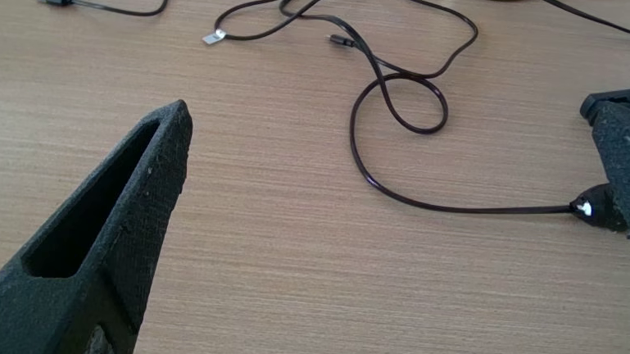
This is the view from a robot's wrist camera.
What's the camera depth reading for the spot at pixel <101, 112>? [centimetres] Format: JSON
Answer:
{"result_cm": 37.2}
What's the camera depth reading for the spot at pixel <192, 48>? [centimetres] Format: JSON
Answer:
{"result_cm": 41.6}
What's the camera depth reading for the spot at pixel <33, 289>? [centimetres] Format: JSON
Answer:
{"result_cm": 7.3}
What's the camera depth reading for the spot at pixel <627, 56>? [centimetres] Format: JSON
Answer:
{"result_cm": 43.4}
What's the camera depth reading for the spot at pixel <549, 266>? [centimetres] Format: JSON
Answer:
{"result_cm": 31.2}
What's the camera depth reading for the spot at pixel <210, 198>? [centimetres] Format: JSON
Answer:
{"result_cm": 33.3}
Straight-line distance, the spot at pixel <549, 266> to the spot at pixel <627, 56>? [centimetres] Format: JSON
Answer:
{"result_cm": 24.0}
